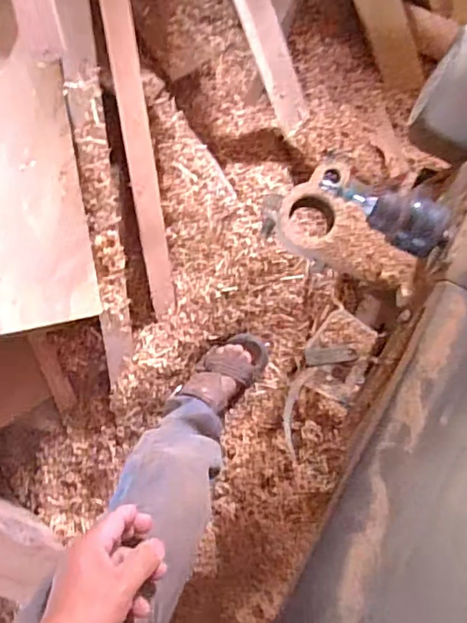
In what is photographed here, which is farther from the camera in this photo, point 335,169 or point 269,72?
point 269,72

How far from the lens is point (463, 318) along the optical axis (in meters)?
0.508

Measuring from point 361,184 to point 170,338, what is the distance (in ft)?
1.476

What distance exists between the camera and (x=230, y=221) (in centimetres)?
100.6

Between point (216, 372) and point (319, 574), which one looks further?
point (216, 372)

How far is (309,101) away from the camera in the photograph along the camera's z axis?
1.079 meters

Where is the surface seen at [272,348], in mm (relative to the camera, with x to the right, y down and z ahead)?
(69, 69, 1052)

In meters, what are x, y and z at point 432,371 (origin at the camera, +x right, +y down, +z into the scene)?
(0.172, 0.052, 0.508)

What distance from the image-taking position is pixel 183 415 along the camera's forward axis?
88.8 centimetres

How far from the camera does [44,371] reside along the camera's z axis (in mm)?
1065

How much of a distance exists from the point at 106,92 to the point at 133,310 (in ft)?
1.270

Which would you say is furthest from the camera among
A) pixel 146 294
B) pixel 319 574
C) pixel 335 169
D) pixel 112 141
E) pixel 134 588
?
pixel 146 294

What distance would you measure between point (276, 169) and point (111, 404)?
0.536m

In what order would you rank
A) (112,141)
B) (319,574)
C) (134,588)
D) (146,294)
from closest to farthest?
(134,588)
(319,574)
(112,141)
(146,294)

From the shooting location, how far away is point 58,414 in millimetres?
1110

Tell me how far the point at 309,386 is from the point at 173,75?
1.888 feet

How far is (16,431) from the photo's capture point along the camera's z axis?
1.126 metres

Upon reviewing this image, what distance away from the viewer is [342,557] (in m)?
0.502

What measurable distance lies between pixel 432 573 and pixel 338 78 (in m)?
0.933

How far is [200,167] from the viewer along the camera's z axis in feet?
3.197

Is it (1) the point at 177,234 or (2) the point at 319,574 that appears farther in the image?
(1) the point at 177,234

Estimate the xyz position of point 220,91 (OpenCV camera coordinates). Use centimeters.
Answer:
(-2.8, -43.4, 110.3)

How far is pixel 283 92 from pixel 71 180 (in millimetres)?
407
